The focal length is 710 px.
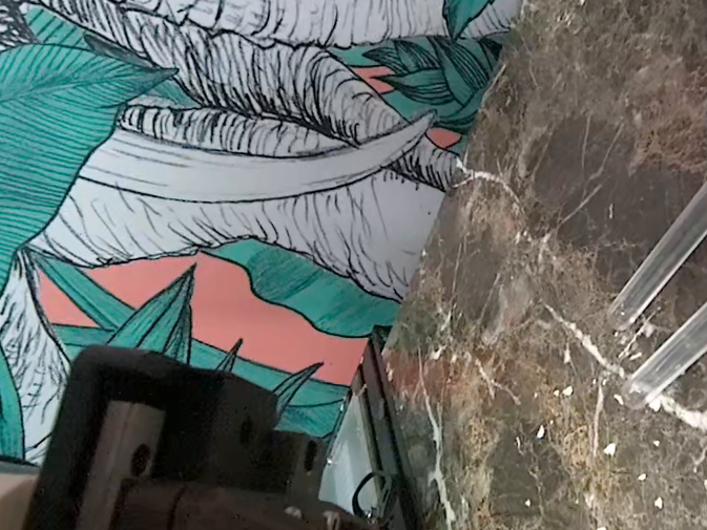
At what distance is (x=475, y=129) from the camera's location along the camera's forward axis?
62.7cm

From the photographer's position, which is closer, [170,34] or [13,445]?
[170,34]

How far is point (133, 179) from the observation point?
68.9cm

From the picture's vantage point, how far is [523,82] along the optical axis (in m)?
0.549

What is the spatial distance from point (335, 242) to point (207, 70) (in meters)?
0.172

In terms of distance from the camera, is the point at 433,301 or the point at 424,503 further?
the point at 433,301

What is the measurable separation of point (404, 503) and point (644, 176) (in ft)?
1.002

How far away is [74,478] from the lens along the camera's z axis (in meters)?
0.154

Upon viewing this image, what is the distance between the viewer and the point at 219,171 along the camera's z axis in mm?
692

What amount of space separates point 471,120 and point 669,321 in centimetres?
42.3

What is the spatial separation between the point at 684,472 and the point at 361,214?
486mm

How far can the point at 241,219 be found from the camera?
0.708 metres

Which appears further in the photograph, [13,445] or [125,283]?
[13,445]

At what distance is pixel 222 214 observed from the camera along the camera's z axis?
70.5 cm

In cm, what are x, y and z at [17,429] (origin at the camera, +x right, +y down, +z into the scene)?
(-28.1, 14.2, 76.6)

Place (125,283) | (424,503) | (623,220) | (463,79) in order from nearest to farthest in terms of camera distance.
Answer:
(623,220)
(424,503)
(463,79)
(125,283)

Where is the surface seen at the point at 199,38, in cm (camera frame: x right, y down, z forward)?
(-11.0, -16.8, 65.2)

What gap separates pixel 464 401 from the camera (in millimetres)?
490

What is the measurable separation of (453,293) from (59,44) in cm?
34.3

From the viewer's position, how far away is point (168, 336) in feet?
2.442

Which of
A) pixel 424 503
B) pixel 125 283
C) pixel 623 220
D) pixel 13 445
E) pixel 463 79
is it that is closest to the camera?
pixel 623 220

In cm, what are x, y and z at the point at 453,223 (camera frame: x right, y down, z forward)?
(8.8, -3.3, 61.4)

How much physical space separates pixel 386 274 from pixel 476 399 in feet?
0.905
